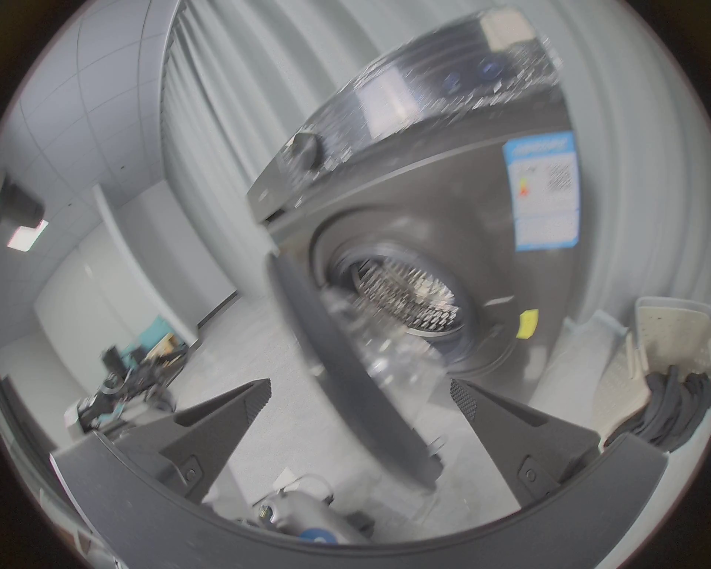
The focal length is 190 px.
[request] How much distance separates the camera from the spot at pixel column 438, row 189?
[reply] 18.3cm
[request] If you measured from the camera, would the spot at pixel column 289, row 349 or the spot at pixel column 253, row 258 be closer?
[reply] the spot at pixel column 289, row 349
[request] Which is closer to the camera if you compare the spot at pixel column 531, row 295 and the spot at pixel column 326, row 177?
[reply] the spot at pixel column 531, row 295
[request] What's the range from the camera to the spot at pixel column 378, row 125?
[reply] 16.5cm
[request] What is the distance between the camera and the spot at pixel column 397, row 167?
[reply] 19.0cm
[request] Can you estimate how far the spot at pixel column 531, row 295 is from the spot at pixel column 253, row 258?
[reply] 206.4cm
